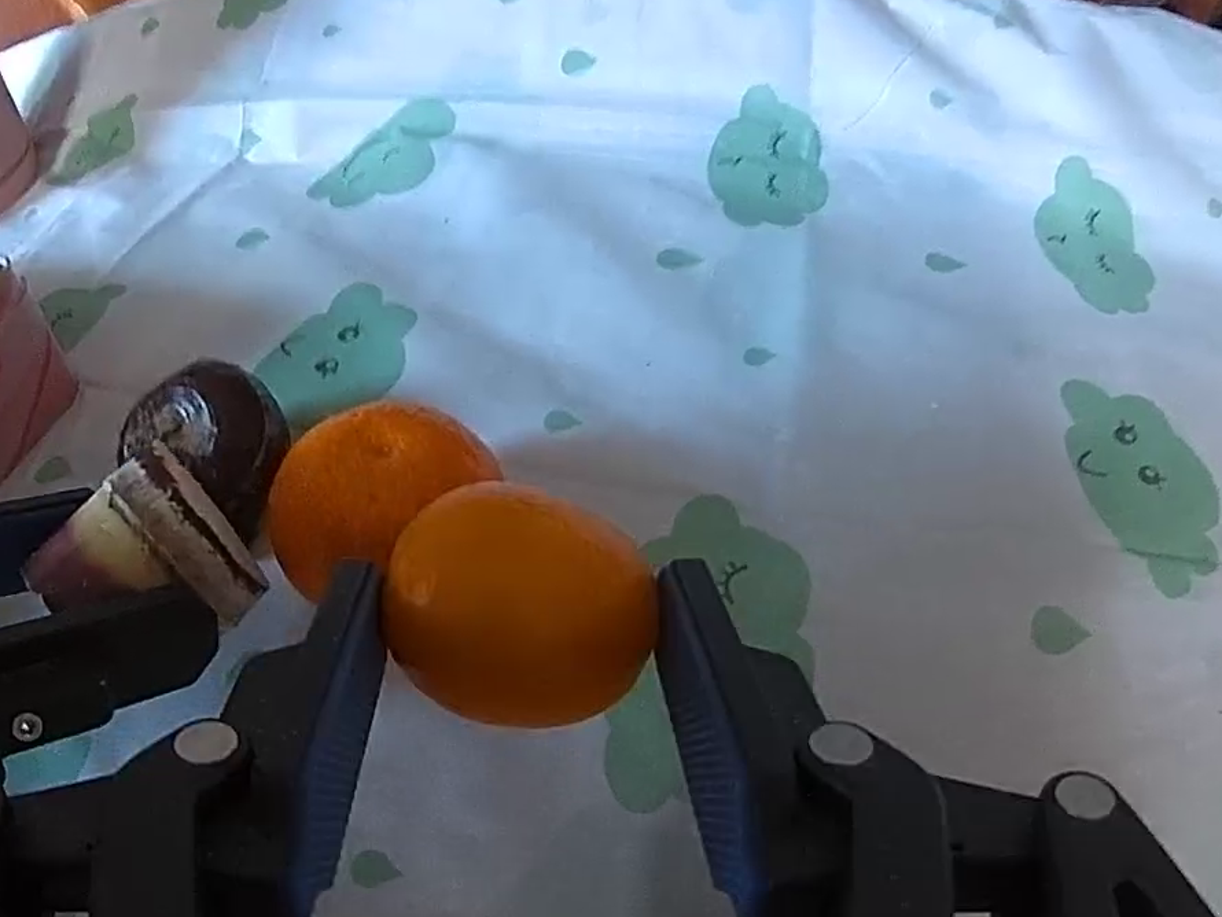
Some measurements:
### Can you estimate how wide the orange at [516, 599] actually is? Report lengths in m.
about 0.038 meters

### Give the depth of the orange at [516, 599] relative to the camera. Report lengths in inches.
about 4.2 inches

